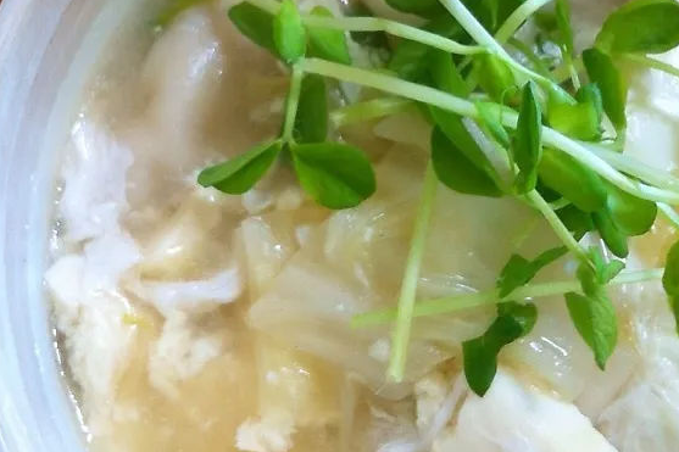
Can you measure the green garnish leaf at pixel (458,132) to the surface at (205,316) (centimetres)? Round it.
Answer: 5 centimetres
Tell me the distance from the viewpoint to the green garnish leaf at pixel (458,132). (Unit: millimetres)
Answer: 262 millimetres
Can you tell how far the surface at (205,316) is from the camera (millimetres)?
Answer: 285 millimetres
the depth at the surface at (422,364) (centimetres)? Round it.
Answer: 27 centimetres
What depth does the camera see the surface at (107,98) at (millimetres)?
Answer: 296 millimetres
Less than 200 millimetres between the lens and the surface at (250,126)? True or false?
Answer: false
